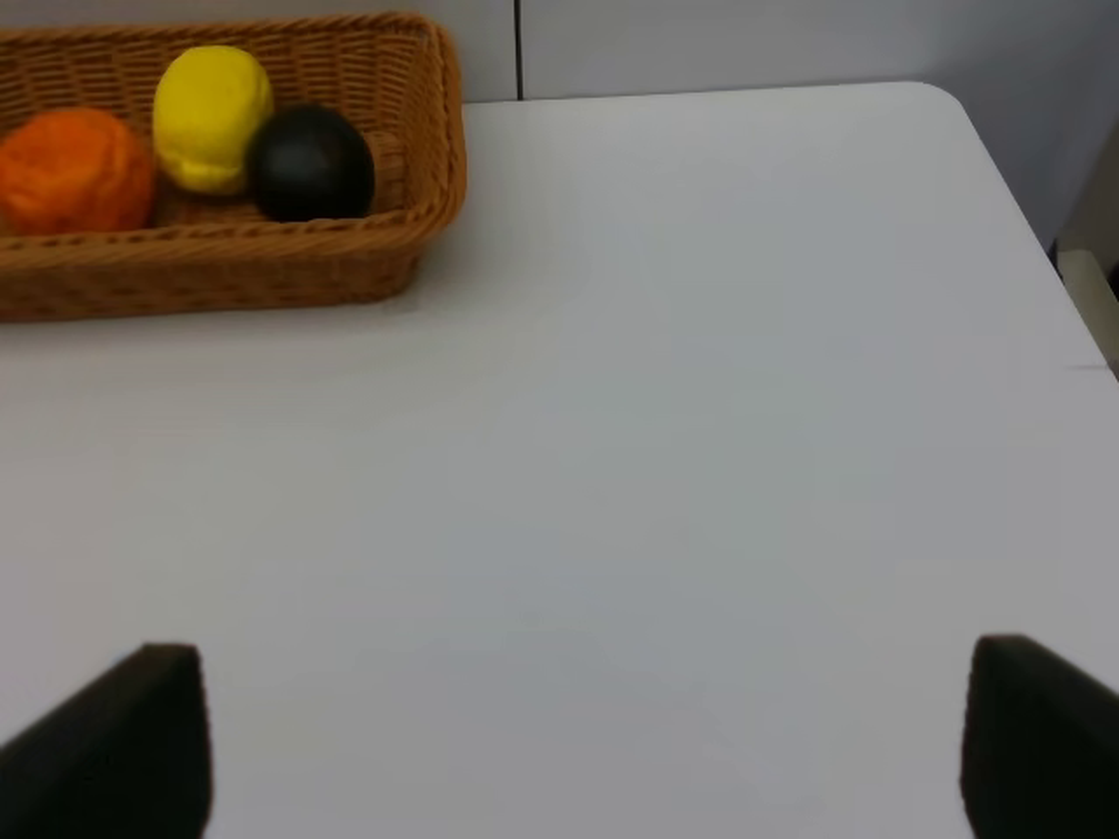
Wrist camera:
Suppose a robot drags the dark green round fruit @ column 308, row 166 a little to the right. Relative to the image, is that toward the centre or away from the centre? toward the centre
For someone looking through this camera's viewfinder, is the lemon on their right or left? left
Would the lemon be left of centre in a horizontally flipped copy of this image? no
